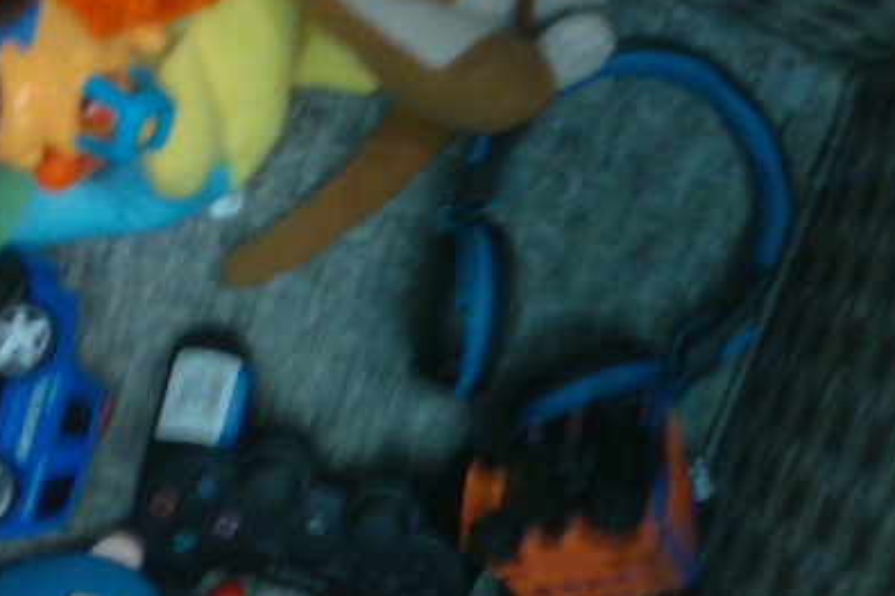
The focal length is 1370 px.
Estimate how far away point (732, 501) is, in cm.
56.3
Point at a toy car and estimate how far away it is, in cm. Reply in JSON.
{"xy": [7, 431], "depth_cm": 48.6}
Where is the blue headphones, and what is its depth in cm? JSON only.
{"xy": [461, 302], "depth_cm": 51.4}
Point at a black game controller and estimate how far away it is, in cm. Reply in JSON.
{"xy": [250, 511], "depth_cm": 53.0}
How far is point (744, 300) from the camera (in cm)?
57.3
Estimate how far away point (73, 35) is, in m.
0.429
